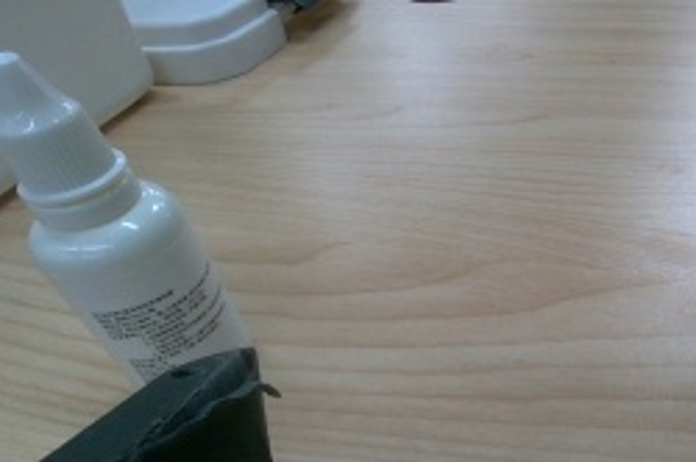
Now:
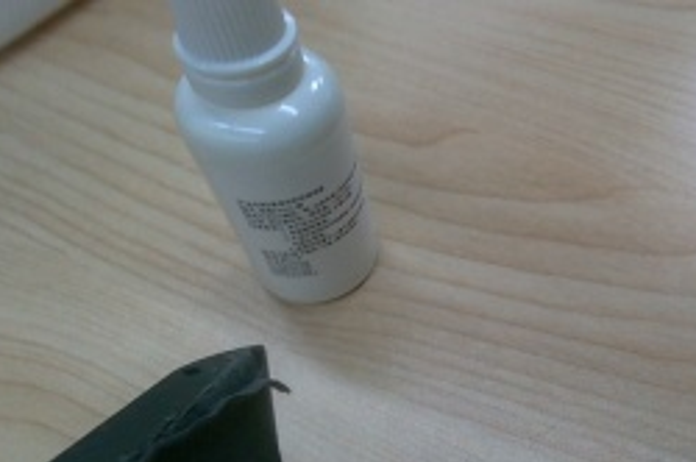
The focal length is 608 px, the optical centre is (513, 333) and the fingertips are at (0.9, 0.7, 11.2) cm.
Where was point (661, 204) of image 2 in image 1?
[514, 271]
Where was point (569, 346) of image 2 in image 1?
[433, 404]
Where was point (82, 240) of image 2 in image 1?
out of view
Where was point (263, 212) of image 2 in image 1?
[118, 322]
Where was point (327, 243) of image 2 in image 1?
[189, 345]
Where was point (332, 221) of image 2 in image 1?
[190, 323]
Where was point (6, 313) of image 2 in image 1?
out of view
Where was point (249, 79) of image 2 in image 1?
[85, 202]
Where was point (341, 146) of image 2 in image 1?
[186, 253]
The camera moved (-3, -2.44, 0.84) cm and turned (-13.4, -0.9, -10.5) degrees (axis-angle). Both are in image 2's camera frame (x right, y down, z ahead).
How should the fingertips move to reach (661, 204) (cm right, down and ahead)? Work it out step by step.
In image 1: (514, 271)
Lens distortion: small
Without the rotation = (514, 271) rotated by (13.4, 0.9, 10.5) degrees = (549, 124)
Shift in x = 549 - 661 = -112 px
Pixels from centre = 549 - 513 = 36 px
Depth = (focal length × move right - pixels from centre × move ahead) / shift = (608 × (-3) - 36 × 0.84) / (-112) = (-1824 - 30.24) / (-112) = -1854.24 / (-112) = 16.6 cm
Right of the camera = (x - centre x) × depth / focal length = (661 - 513) × 16.6 / 608 = 4.0 cm
Down from the camera = (y - centre y) × depth / focal length = (204 - 333) × 16.6 / 608 = -3.5 cm
Offset = (right, down, depth) - fingertips = (4.0, -3.5, 16.6) - (0.9, 0.7, 11.2) = (3.1, -4.2, 5.4) cm
Would the fingertips close on that exact spot? no
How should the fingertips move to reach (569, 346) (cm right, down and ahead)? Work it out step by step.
In image 1: (433, 404)
Lens distortion: small
Without the rotation = (433, 404) rotated by (13.4, 0.9, 10.5) degrees = (444, 247)
Shift in x = 444 - 569 = -125 px
Pixels from centre = 444 - 513 = -69 px
Depth = (focal length × move right - pixels from centre × move ahead) / shift = (608 × (-3) - (-69) × 0.84) / (-125) = (-1824 - (-57.96)) / (-125) = -1766.04 / (-125) = 14.1 cm
Right of the camera = (x - centre x) × depth / focal length = (569 - 513) × 14.1 / 608 = 1.3 cm
Down from the camera = (y - centre y) × depth / focal length = (346 - 333) × 14.1 / 608 = 0.3 cm
Offset = (right, down, depth) - fingertips = (1.3, 0.3, 14.1) - (0.9, 0.7, 11.2) = (0.4, -0.4, 2.9) cm
Would the fingertips close on that exact spot? no
